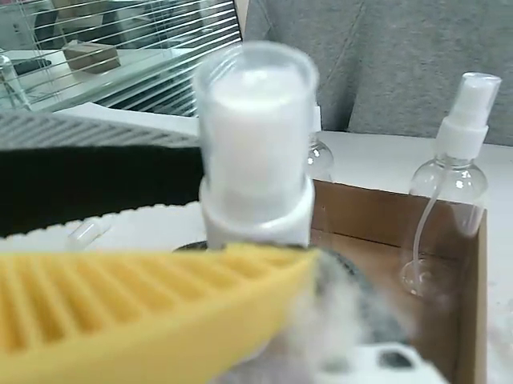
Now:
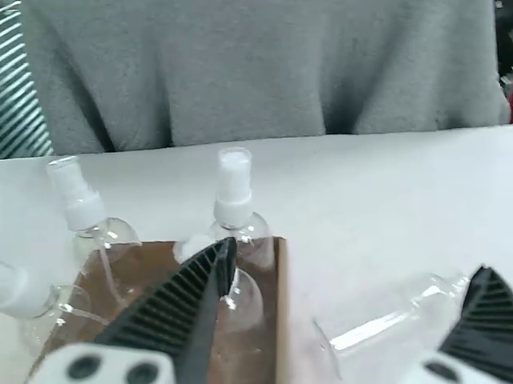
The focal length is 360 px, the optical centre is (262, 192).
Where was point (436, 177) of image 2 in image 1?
out of view
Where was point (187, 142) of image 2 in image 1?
[364, 129]
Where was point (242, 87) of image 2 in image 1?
[442, 79]
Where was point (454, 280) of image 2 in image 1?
out of view
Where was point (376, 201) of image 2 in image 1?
out of view
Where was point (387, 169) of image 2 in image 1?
out of view
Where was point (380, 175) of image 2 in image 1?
out of view
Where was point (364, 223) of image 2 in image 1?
out of view
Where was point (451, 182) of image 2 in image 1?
out of view
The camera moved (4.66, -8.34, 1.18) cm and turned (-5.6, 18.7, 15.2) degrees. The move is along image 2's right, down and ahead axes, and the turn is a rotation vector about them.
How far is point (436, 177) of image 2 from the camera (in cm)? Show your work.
Same point in image 1: out of view, so can't triangulate
Depth by eye: about 41.2 cm
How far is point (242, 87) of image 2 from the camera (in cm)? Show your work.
Same point in image 1: (442, 79)
Lens distortion: small
Without the rotation = (442, 79) rotated by (5.6, -18.7, -15.2) degrees = (280, 24)
Disparity in y = 24 - 87 = -63 px
Pixels from centre = 24 - 192 = -168 px
Depth = (focal length * move down - pixels from centre * move ahead) / disparity = (360 * (-8.34) - (-168) * 1.18) / (-63) = (-3002.4 - (-198.24)) / (-63) = -2804.16 / (-63) = 44.5 cm
